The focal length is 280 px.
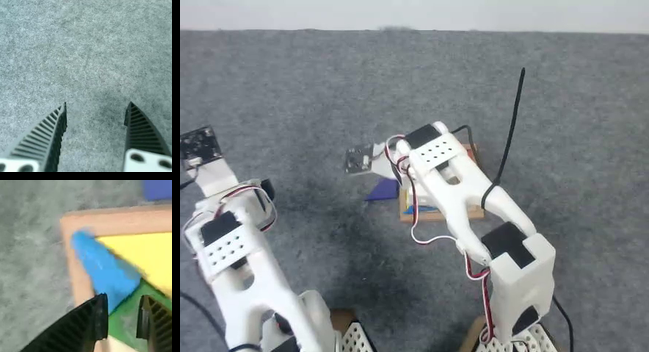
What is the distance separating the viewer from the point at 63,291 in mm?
153

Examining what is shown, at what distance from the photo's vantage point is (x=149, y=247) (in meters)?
0.124

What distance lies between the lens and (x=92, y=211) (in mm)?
124

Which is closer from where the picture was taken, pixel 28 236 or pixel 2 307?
pixel 28 236

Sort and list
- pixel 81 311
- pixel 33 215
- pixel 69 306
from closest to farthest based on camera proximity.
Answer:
pixel 81 311 → pixel 33 215 → pixel 69 306

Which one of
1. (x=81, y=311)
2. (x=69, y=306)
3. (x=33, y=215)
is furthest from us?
(x=69, y=306)

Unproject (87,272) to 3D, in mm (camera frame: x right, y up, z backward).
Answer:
(1, -3, -134)

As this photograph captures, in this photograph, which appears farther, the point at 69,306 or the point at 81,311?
the point at 69,306

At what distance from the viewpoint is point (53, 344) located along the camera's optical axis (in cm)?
9.7

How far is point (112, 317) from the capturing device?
0.147m

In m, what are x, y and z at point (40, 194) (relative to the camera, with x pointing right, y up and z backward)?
(-0.020, 0.031, -0.129)

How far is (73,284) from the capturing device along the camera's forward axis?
13.9 centimetres

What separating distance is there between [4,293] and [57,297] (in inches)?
1.08

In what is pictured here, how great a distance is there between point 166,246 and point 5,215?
2.92 inches

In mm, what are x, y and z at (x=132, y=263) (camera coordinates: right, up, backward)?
(21, 1, -129)

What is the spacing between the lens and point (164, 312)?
0.369 feet

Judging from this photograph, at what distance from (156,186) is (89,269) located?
0.048 m

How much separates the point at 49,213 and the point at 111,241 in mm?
32

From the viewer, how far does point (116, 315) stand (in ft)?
0.479

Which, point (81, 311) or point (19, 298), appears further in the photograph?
point (19, 298)

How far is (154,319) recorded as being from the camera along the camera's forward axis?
0.358ft

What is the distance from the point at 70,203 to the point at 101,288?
42 mm

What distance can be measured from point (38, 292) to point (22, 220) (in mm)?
40
